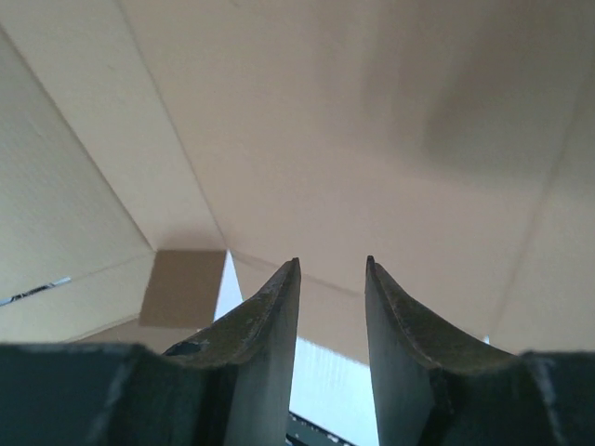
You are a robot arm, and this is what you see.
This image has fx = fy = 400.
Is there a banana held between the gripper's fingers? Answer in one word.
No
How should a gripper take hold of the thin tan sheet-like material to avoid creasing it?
Gently, by an edge
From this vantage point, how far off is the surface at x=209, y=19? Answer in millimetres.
Approx. 199mm
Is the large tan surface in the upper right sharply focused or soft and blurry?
Soft and blurry
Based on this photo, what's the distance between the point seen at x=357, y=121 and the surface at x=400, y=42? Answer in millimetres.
Approx. 41mm
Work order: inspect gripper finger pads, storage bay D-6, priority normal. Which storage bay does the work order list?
D-6
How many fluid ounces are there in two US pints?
Two US pints equal 32 US fluid ounces.
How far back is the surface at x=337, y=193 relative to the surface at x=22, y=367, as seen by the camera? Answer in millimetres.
Approx. 183mm
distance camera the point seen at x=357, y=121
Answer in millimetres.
Approx. 187mm
